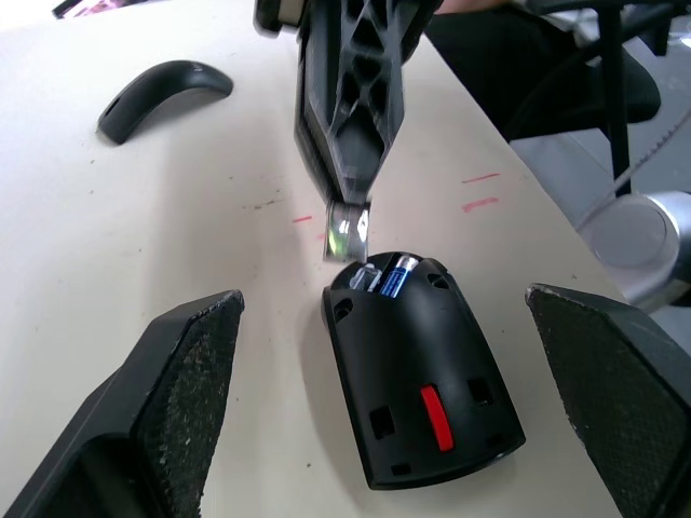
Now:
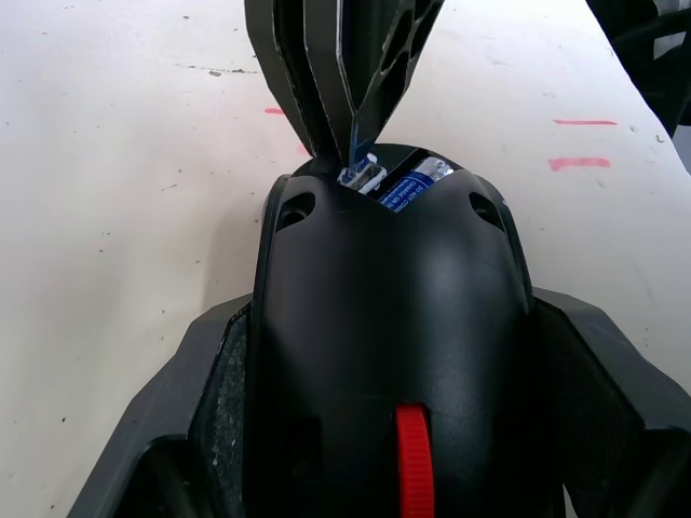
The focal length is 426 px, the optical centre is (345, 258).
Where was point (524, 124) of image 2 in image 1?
[443, 189]
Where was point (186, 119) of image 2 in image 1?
[249, 238]
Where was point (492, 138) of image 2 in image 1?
[426, 203]
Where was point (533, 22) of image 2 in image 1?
[440, 121]
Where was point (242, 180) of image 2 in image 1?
[290, 264]
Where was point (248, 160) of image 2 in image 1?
[291, 252]
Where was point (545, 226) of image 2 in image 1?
[464, 245]
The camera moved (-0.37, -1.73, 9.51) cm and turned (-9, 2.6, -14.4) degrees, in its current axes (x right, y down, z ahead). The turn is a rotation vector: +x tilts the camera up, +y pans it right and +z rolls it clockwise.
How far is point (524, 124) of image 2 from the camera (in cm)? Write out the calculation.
Match in image 1: (443, 189)
Lens distortion: small
Without the rotation = (443, 189) rotated by (9, -2.6, 14.4) degrees = (449, 145)
Shift in x = 449 − 524 = -75 px
Pixels from centre = 449 − 345 = 104 px
Depth = (focal length × move right − pixels from centre × move ahead) ÷ shift = (426 × (-0.37) − 104 × 9.51) ÷ (-75) = (-157.62 − 989.04) ÷ (-75) = -1146.66 ÷ (-75) = 15.3 cm
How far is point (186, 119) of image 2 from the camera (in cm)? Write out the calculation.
Match in image 1: (249, 238)
Lens distortion: small
Without the rotation = (249, 238) rotated by (9, -2.6, 14.4) degrees = (243, 143)
Shift in x = 243 − 186 = 57 px
Pixels from centre = 243 − 345 = -102 px
Depth = (focal length × move right − pixels from centre × move ahead) ÷ shift = (426 × (-0.37) − (-102) × 9.51) ÷ 57 = (-157.62 − (-970.02)) ÷ 57 = 812.4 ÷ 57 = 14.3 cm
